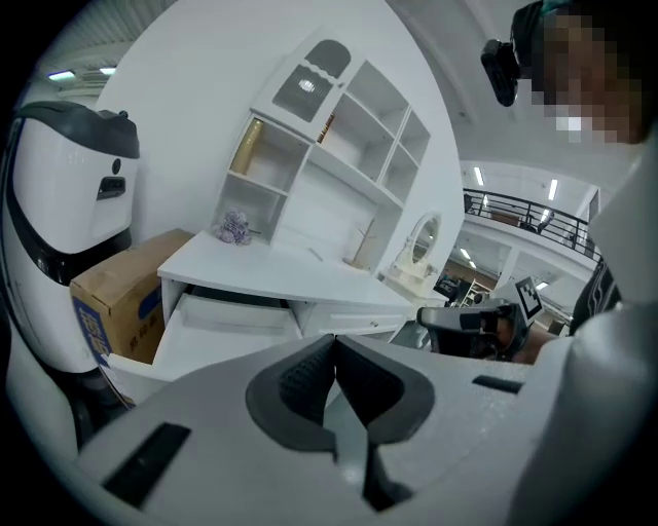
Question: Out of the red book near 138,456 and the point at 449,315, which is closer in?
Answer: Can't see any red book.

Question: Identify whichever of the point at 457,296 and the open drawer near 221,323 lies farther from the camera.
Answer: point at 457,296

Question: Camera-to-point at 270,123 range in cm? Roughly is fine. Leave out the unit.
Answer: 46

